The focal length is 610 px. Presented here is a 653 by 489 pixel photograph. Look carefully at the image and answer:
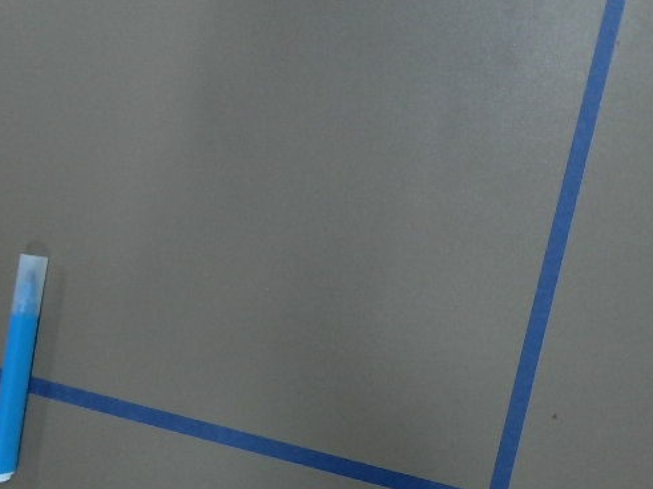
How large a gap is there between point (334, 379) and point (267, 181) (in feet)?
0.400

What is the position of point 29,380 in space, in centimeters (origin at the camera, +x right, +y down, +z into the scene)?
(-17.7, 8.1, 36.9)

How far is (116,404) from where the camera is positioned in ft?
1.194

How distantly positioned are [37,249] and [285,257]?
150mm

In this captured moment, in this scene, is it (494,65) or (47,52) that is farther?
(47,52)

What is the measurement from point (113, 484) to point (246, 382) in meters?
0.099

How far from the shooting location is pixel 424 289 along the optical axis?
1.150 feet

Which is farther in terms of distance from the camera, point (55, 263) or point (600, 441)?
point (55, 263)

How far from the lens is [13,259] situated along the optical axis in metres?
0.375

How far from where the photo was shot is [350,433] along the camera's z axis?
1.147 feet

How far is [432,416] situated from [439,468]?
1.15 inches

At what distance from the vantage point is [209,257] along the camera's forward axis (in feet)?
1.194

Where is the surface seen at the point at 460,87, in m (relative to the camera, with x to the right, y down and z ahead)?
(0.078, -0.091, 0.355)

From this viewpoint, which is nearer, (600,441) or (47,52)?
(600,441)

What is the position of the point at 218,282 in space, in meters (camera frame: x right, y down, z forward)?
(-0.063, 0.022, 0.362)

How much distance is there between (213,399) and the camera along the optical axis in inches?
14.11

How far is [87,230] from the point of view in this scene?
0.372 meters

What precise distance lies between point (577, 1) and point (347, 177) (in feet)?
0.547

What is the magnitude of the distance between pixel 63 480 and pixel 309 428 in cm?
15.0

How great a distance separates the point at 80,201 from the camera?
37.3 cm

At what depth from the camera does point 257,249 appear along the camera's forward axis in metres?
0.361
